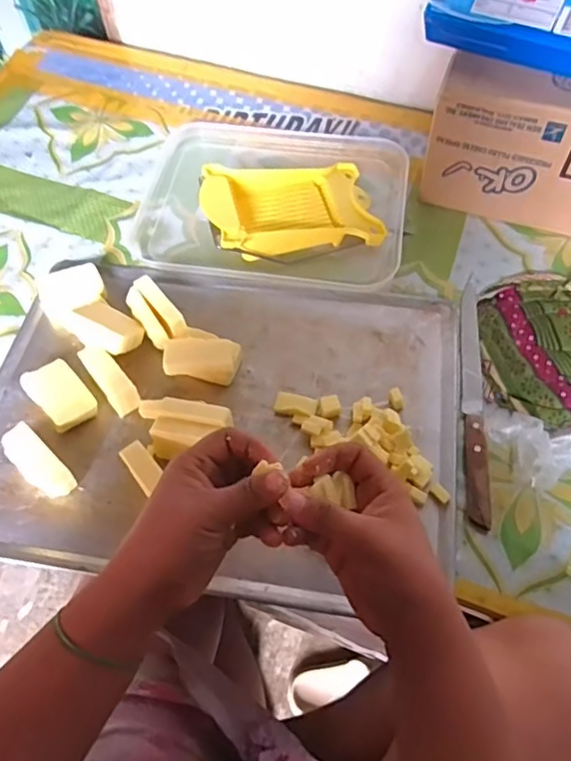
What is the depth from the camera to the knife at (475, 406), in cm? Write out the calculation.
Edge pixels: (469, 281), (478, 530)
Real size across the view ≈ 24.2 cm
Apparent size = √((478 − 469)² + (530 − 281)²) = 249 px
Focal length ≈ 570 px
Distance = focal length × real size ÷ apparent size = 570 × 24.2 ÷ 249 = 55.4 cm
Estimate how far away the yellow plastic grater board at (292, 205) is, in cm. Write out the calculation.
Edge pixels: (201, 211), (369, 209)
Real size across the view ≈ 19.2 cm
Apparent size = √((369 − 201)² + (211 − 209)²) = 168 px
Distance = focal length × real size ÷ apparent size = 570 × 19.2 ÷ 168 = 65.1 cm
